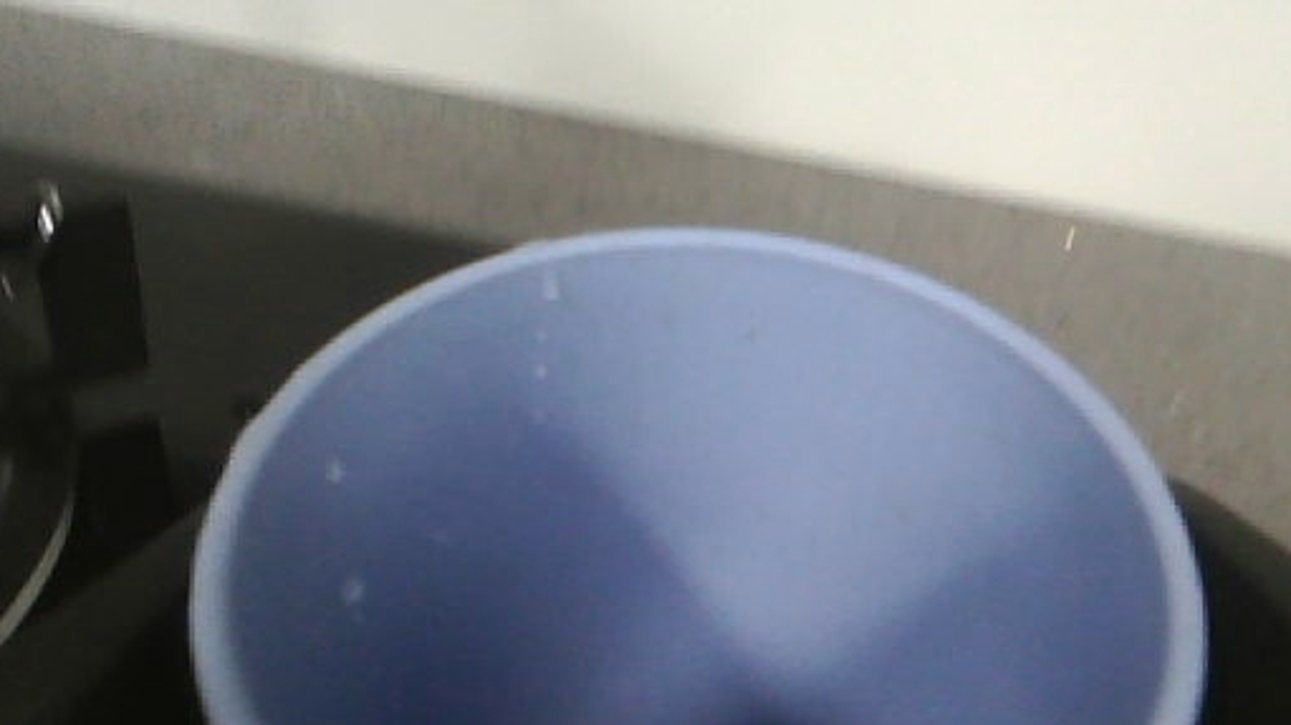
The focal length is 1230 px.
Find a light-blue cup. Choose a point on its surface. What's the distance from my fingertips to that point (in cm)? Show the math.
Where the fingertips would meet: at (727, 571), depth ≈ 11.7 cm
Light-blue cup: at (655, 546), depth ≈ 17.1 cm
Forward = object depth - fingertip depth = 17.1 - 11.7 = 5.4 cm
Right of the fingertips ≈ -1.0 cm
Down from the fingertips ≈ 1.1 cm
Straight-line distance = sqrt(forward^2 + right^2 + down^2) = sqrt(5.4^2 + (-1.0)^2 + 1.1^2) = 5.6 cm
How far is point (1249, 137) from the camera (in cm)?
45.1
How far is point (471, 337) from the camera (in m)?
0.161
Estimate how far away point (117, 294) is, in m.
0.284
